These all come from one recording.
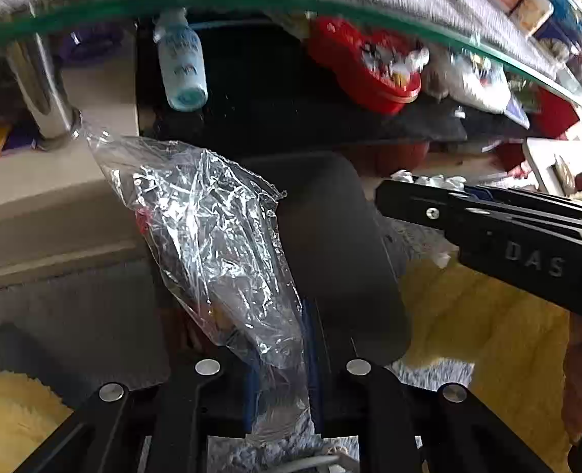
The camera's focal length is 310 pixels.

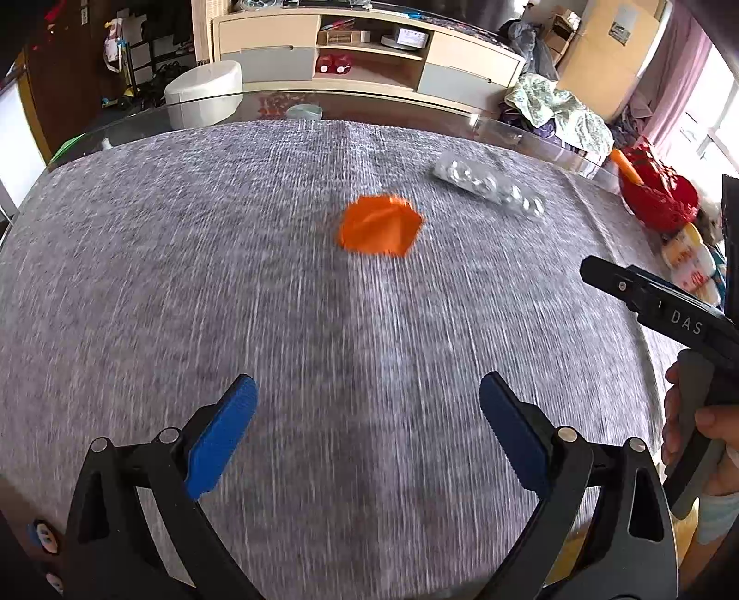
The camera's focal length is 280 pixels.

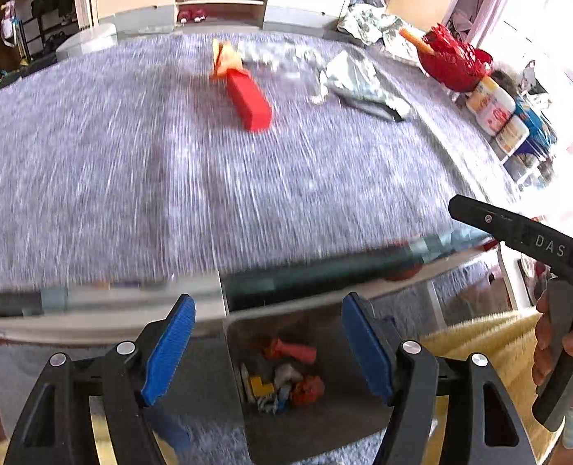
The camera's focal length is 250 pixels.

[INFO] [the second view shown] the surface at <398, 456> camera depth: 0.128 m.
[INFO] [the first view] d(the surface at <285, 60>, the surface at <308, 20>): 0.062 m.
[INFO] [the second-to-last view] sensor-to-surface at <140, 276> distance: 0.148 m.
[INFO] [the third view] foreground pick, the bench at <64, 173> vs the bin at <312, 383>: The bench.
